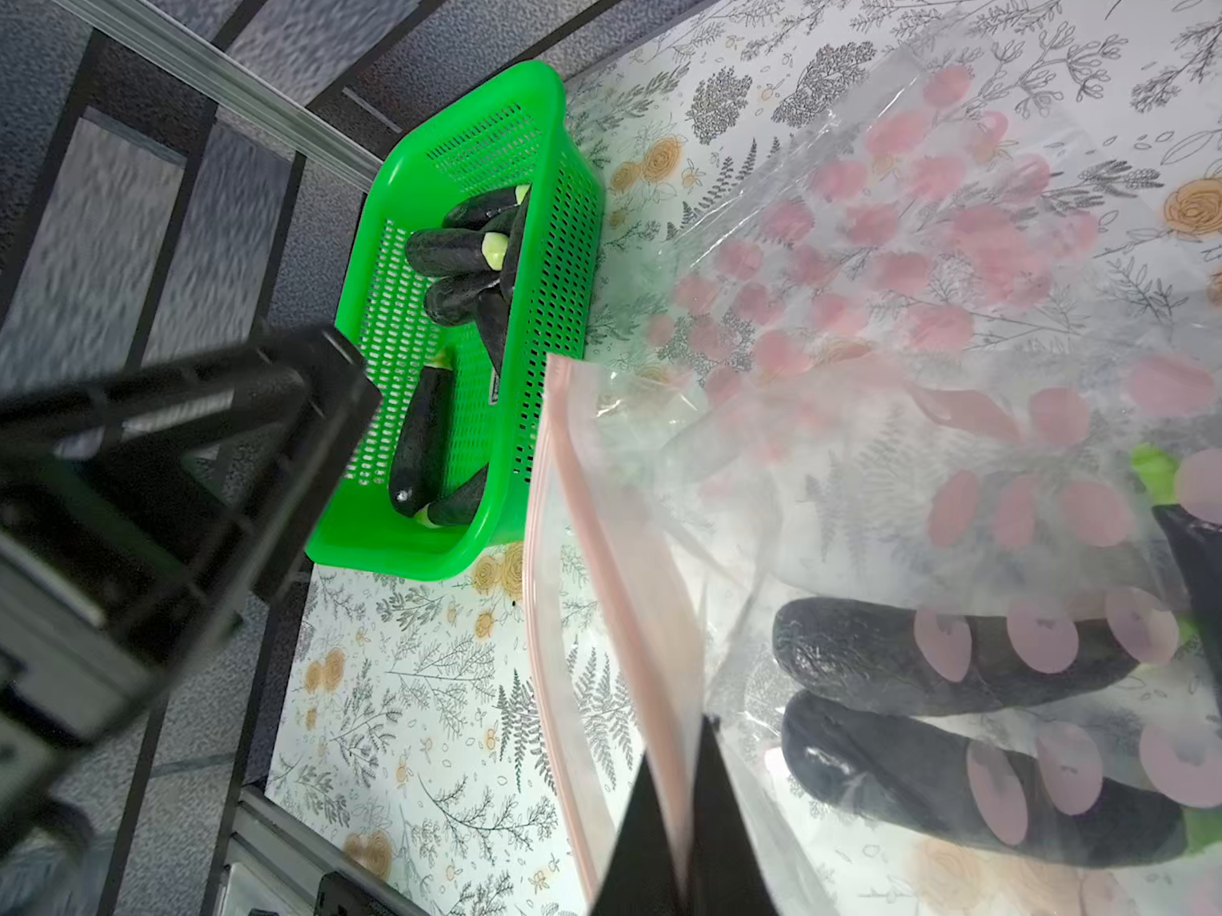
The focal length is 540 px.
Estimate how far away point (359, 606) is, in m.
0.551
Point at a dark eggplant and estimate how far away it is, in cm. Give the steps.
Position in the image: (424, 427)
Endpoints: (407, 516), (438, 354)
Apparent span = sqrt((438 - 407)**2 + (516 - 354)**2) = 165 px
True span ~ 15.4 cm
Depth = focal length * true span / apparent span = 540 * 15.4 / 165 = 50.4 cm
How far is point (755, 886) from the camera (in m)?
0.061
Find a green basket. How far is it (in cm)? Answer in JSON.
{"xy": [494, 141], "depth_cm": 48.7}
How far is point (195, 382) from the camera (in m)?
0.128
